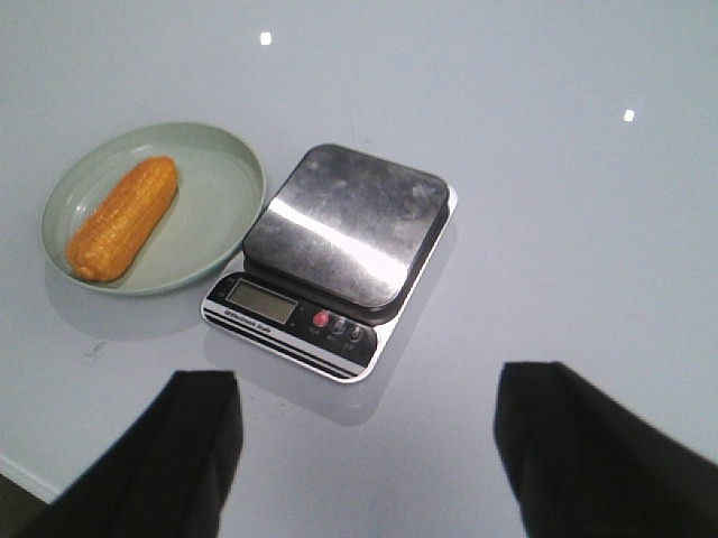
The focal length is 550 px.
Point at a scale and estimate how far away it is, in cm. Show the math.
Pixel: (318, 285)
Edges: (259, 218), (409, 294)
Apparent size = √((409 − 259)² + (294 − 218)²) = 168 px
Real size ≈ 13.9 cm
Depth = focal length × real size ÷ apparent size = 550 × 13.9 ÷ 168 = 45.5 cm
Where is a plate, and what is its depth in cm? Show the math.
Pixel: (218, 202)
Edges: (50, 261), (256, 158)
Apparent size = √((256 − 50)² + (261 − 158)²) = 230 px
Real size ≈ 19.4 cm
Depth = focal length × real size ÷ apparent size = 550 × 19.4 ÷ 230 = 46.4 cm
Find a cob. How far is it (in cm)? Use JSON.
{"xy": [106, 243], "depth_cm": 44.7}
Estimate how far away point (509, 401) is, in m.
0.105
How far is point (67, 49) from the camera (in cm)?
69.5
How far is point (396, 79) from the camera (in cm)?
62.2
